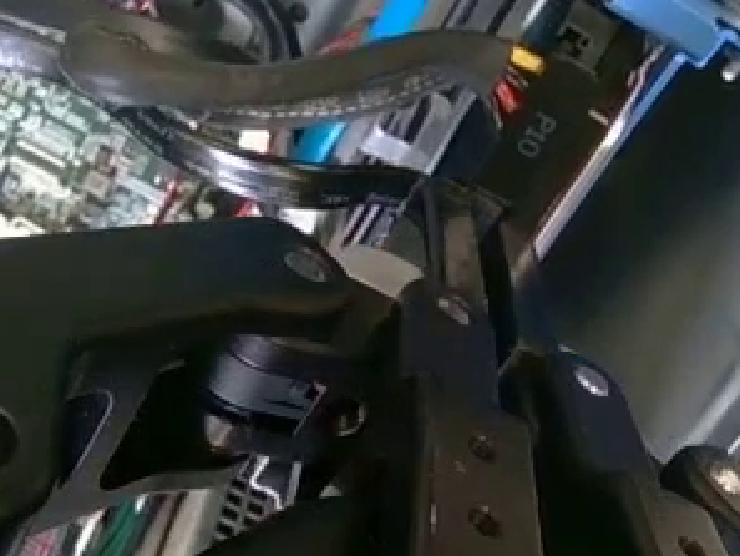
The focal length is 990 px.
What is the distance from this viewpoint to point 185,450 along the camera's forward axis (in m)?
0.11

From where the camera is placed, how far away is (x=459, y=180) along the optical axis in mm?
164

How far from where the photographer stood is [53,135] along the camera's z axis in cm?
30.0

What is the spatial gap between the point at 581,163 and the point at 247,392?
7.6cm

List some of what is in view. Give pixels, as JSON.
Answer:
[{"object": "black disk wire connector", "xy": [526, 118]}]

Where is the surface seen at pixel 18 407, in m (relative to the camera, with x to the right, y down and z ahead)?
(-0.027, 0.010, 0.078)

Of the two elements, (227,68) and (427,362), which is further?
(227,68)

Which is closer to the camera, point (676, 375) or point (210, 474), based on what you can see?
point (210, 474)

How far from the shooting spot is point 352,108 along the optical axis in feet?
0.47

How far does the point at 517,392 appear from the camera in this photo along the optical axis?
0.13 meters

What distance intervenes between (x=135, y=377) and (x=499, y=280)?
6.7 centimetres

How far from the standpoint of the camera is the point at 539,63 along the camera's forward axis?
0.15 metres

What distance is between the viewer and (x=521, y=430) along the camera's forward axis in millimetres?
102

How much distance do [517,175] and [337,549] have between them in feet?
0.29

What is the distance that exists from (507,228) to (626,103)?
0.03 metres

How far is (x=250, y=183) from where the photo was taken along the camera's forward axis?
157 millimetres

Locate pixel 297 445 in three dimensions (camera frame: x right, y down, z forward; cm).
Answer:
(-0.8, 1.9, 11.4)

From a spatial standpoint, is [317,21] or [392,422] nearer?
[392,422]
